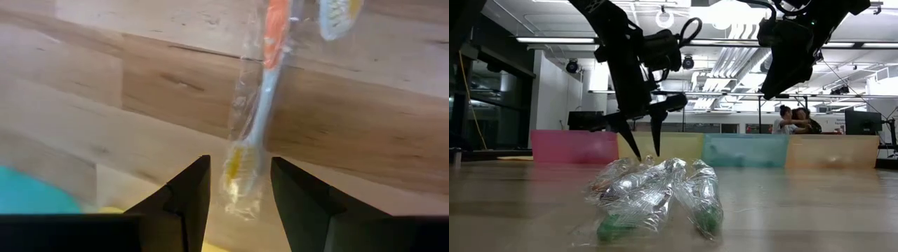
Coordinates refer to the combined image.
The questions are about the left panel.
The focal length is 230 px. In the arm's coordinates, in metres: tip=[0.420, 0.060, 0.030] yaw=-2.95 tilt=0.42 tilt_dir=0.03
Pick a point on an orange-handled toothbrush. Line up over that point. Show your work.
Orange-handled toothbrush: pixel (260, 112)
Where the gripper would land: (253, 159)
Gap right in the image ~ 0.002 m
Gap up in the image ~ 0.025 m
Image right, in the arm's axes = (cos(yaw), sin(yaw)) = (cos(-2.95), sin(-2.95)) = (-0.982, -0.190)
Image up, in the arm's axes = (-sin(yaw), cos(yaw)) = (0.190, -0.982)
Move = gap right * image right + gap up * image up = 0.002 * (-0.982, -0.190) + 0.025 * (0.190, -0.982) = (0.003, -0.025) m
Target = tip + move = (0.420, 0.060) + (0.003, -0.025) = (0.423, 0.035) m
Distance to move = sqrt(0.003**2 + (-0.025)**2) = 0.025 m
Lined up before moving (within 0.02 m)? 0.025 >= 0.02, so no
